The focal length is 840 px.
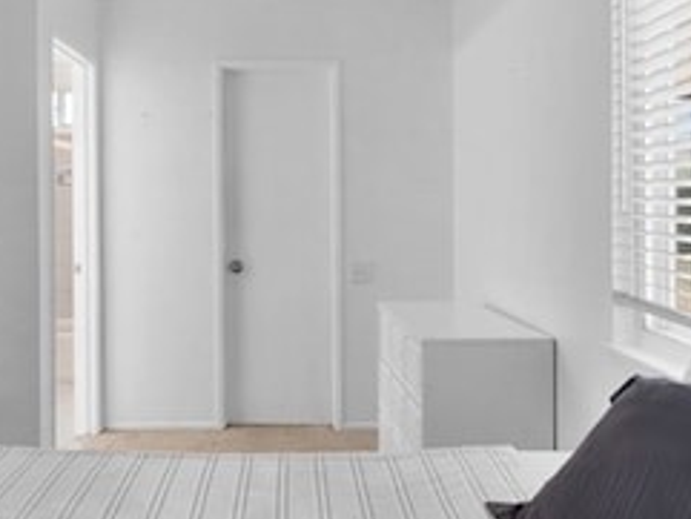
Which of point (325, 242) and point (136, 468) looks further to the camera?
point (325, 242)

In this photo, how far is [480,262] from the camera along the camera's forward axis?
161 inches

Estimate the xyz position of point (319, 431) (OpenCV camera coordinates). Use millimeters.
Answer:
(-165, 966, 4753)

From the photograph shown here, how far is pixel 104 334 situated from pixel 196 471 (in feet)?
9.62

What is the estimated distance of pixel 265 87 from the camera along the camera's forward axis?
4.77 m

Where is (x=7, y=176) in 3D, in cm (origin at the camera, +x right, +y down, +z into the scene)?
(-149, -37, 355)

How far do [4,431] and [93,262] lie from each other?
1.25m

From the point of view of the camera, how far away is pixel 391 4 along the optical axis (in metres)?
4.75

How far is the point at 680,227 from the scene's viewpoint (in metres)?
2.27

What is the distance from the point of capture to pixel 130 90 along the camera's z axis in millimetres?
4628

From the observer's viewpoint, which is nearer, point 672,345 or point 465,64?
point 672,345

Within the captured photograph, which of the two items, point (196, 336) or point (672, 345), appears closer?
point (672, 345)

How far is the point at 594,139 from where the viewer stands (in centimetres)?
263

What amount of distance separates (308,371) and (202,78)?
70.4 inches

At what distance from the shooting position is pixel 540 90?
10.3 ft

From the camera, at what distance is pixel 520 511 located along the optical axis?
1.63 meters

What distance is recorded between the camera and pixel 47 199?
368cm

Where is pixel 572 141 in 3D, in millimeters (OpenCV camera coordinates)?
(735, -392, 2825)

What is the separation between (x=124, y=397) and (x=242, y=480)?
9.91 feet

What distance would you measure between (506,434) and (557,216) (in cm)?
77

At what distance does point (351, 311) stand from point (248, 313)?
601mm
